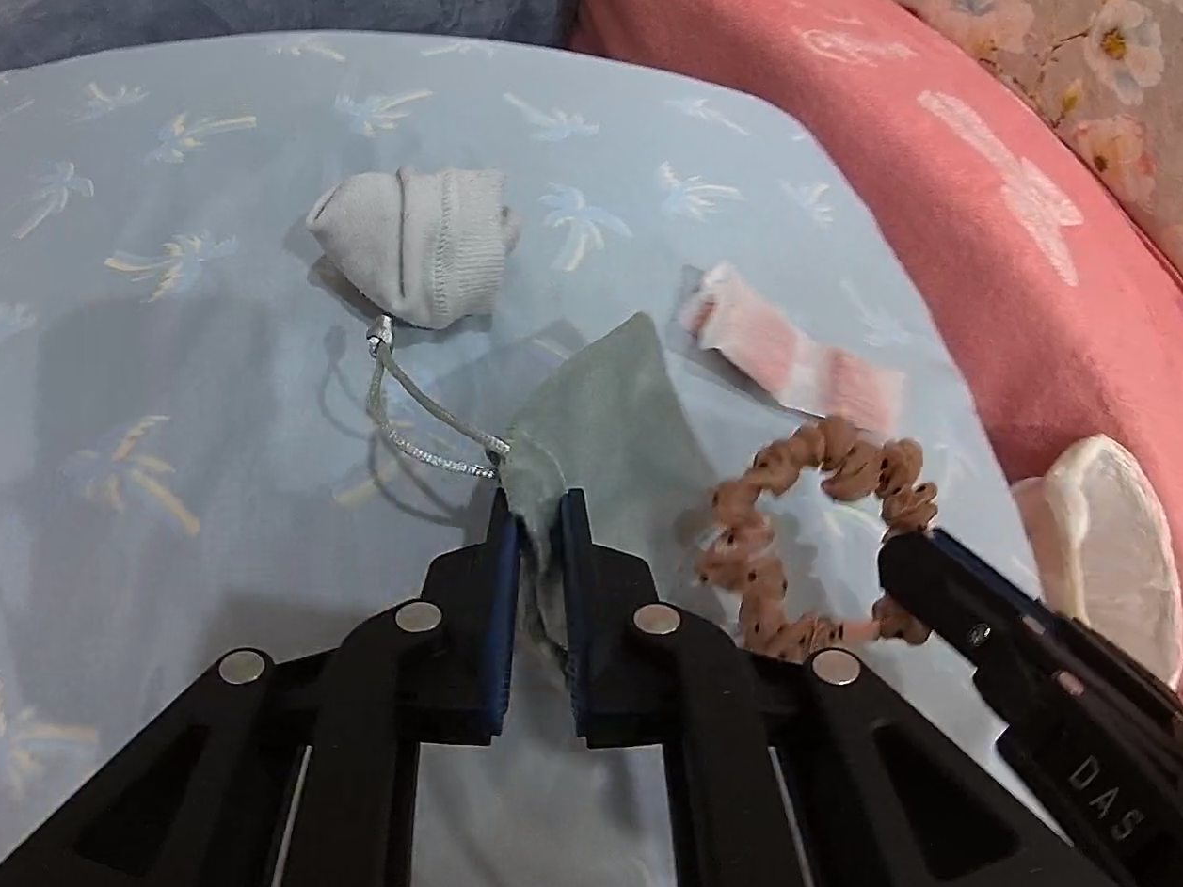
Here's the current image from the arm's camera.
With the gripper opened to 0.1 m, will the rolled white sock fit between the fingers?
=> Yes.
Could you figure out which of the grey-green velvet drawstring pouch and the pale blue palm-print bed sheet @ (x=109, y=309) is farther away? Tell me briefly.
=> The pale blue palm-print bed sheet.
